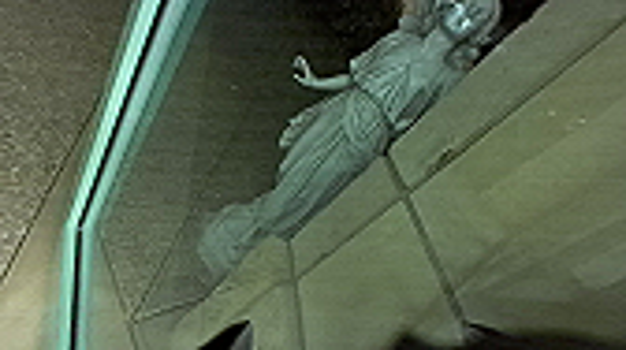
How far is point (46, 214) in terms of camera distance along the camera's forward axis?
1.263 metres

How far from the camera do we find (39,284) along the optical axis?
3.737 ft

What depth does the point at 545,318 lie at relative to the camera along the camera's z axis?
136 mm

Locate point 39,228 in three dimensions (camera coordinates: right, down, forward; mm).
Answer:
(-993, 198, 1222)

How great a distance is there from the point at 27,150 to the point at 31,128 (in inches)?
3.57

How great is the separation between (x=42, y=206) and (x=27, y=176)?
4.80 inches

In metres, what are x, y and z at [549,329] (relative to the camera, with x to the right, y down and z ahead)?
(0.095, 0.062, 0.134)

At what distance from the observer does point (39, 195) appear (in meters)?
1.279

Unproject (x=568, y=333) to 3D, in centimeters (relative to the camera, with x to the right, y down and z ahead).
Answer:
(9.9, 6.2, 13.0)

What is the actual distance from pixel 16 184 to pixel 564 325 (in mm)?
1583

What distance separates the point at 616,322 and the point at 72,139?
1669 millimetres

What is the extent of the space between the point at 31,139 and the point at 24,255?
0.450 meters

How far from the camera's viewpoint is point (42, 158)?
1.318 m

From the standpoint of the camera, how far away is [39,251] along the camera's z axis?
3.882 feet

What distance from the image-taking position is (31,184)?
4.154 ft

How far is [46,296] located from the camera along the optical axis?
112.5cm

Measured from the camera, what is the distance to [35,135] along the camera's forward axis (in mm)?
1308
